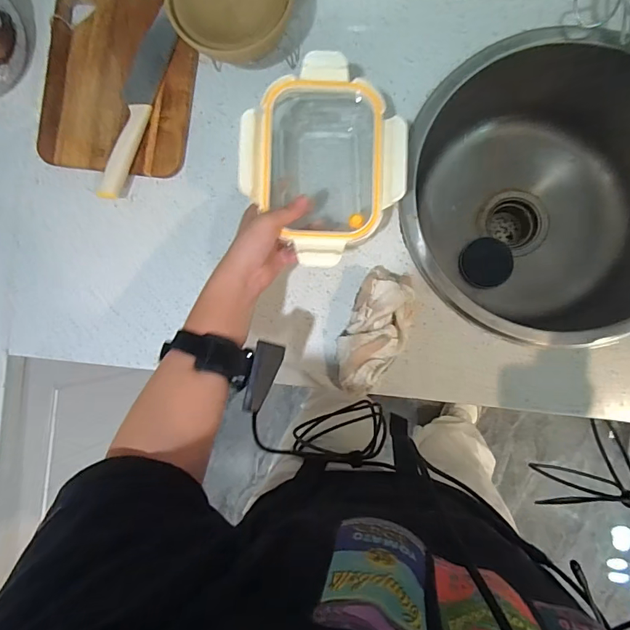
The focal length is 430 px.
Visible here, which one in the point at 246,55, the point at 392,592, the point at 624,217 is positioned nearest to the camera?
the point at 392,592

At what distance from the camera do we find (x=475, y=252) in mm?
711

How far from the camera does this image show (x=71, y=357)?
0.623 metres

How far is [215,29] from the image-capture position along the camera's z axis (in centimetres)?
51.9

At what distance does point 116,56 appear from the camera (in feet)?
1.929

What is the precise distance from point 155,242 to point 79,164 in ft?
0.452

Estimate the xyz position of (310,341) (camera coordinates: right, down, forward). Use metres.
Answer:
(-0.006, 0.035, 0.565)

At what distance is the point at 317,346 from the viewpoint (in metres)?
0.564

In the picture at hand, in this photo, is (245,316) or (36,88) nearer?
(245,316)

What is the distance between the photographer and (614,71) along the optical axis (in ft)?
1.945

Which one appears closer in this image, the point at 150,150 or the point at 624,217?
the point at 150,150

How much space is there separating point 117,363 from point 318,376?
0.939ft

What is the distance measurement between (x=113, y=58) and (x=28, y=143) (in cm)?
16.3

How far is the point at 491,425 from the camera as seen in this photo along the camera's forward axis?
129.1 cm

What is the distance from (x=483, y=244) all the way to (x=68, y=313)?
0.645 meters

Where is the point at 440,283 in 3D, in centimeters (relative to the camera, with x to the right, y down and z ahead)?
(15.9, -4.0, 54.4)

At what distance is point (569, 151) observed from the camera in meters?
0.683

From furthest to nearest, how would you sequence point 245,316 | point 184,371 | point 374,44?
point 374,44, point 245,316, point 184,371

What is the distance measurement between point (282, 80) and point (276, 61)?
0.524 ft

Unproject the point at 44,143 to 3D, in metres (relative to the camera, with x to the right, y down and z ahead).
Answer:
(-0.359, -0.228, 0.583)

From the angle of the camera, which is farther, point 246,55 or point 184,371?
point 246,55

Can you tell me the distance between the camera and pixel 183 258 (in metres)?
0.599

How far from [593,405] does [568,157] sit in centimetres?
40.6
